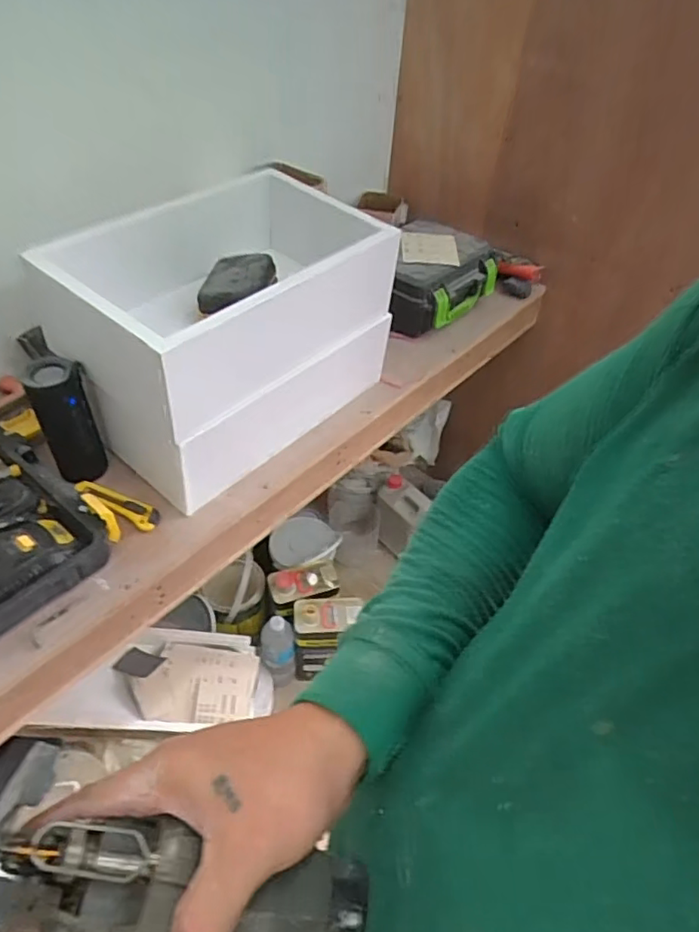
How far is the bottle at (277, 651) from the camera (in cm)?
143.5
